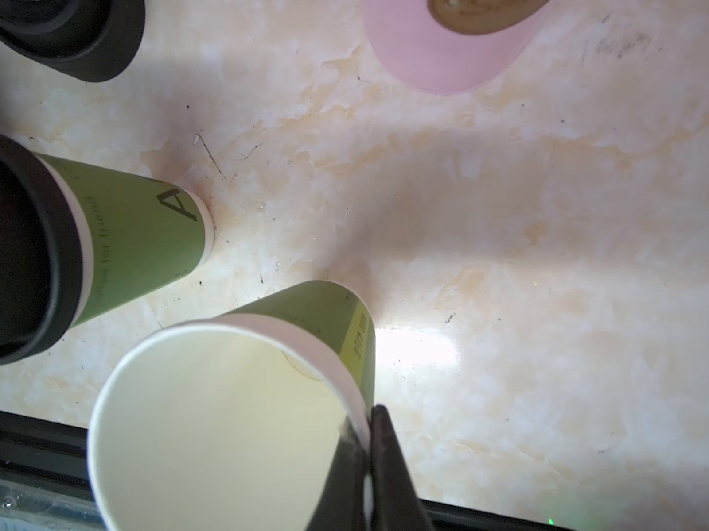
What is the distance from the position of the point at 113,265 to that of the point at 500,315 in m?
0.214

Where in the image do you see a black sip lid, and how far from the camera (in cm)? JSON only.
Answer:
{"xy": [21, 248], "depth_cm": 11.2}

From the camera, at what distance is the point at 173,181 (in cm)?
22.3

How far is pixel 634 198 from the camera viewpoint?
166 mm

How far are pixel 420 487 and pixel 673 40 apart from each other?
305 millimetres

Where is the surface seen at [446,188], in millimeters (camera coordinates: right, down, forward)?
(59, -47, 186)

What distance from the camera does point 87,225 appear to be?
127 mm

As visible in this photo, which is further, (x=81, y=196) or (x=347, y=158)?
(x=347, y=158)

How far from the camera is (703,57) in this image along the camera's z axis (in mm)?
148

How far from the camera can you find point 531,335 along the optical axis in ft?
0.626

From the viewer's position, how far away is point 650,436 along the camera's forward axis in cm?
18.7

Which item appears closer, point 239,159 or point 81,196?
point 81,196

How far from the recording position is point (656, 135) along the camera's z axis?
0.520 ft

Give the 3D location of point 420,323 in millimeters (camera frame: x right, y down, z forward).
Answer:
(46, 37, 204)

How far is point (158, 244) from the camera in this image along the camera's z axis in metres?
0.169

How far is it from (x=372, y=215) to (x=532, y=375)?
0.146m

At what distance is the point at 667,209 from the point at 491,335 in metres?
0.121

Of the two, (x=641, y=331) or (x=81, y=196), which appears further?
(x=641, y=331)
